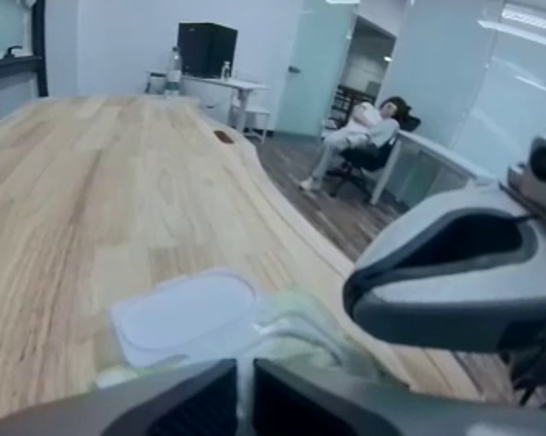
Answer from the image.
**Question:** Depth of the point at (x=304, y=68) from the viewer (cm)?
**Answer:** about 347.2 centimetres

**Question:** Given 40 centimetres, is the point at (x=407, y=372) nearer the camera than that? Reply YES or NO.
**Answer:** YES

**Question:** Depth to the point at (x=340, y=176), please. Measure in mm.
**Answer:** about 2655 millimetres

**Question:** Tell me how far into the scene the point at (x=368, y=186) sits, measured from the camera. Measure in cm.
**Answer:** about 280.7 centimetres

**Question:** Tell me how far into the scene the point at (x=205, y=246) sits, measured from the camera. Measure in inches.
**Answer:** about 10.1 inches

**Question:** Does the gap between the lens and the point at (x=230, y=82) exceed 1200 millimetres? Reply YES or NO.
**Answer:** YES

